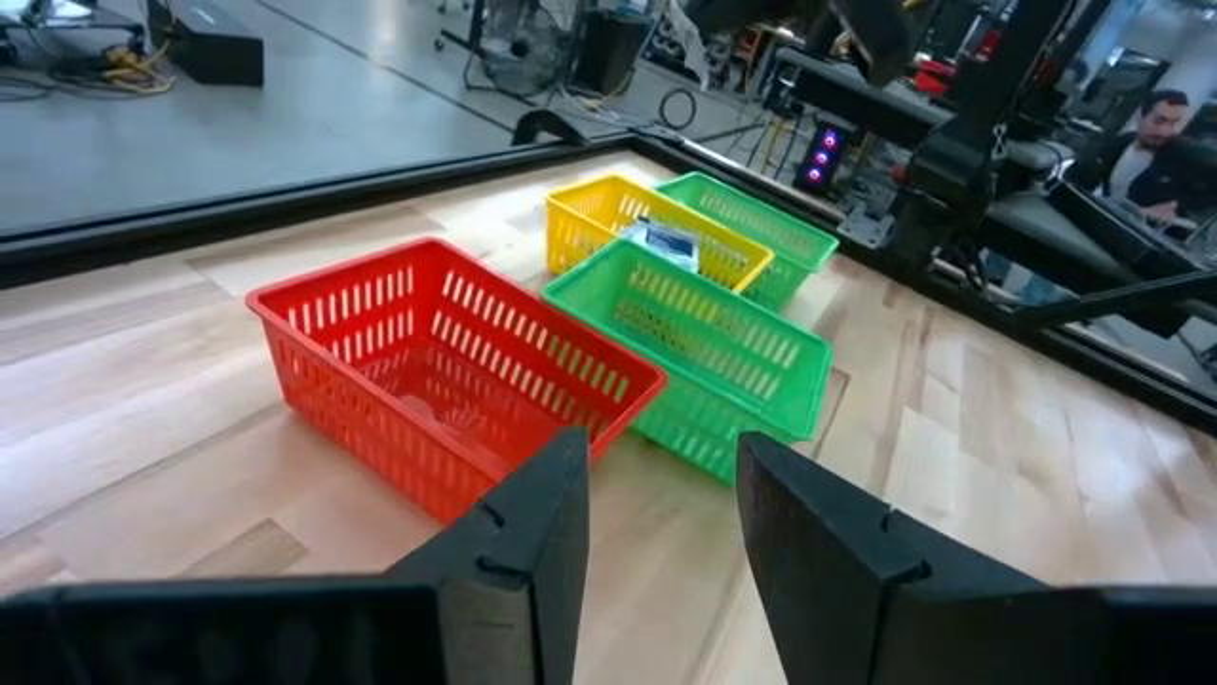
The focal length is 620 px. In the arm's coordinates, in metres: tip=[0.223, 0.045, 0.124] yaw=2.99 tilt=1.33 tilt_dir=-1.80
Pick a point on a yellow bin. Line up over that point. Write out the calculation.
Yellow bin: at (577, 231)
Going straight down, the gripper lands: below the picture
Offset right in the picture ≈ -0.006 m
Offset up in the picture ≈ 0.344 m
Picture right, in the arm's axes = (cos(yaw), sin(yaw)) = (cos(2.99), sin(2.99)) = (-0.989, 0.151)
Picture up, in the arm's axes = (-sin(yaw), cos(yaw)) = (-0.151, -0.989)
Move = offset right * picture right + offset up * picture up = -0.006 * (-0.989, 0.151) + 0.344 * (-0.151, -0.989) = (-0.046, -0.341) m
New position = tip + move = (0.223, 0.045) + (-0.046, -0.341) = (0.177, -0.296) m
Distance to move = sqrt((-0.046)^2 + (-0.341)^2) = 0.344 m
Lined up before moving (within 0.02 m)? 0.344 >= 0.02, so no
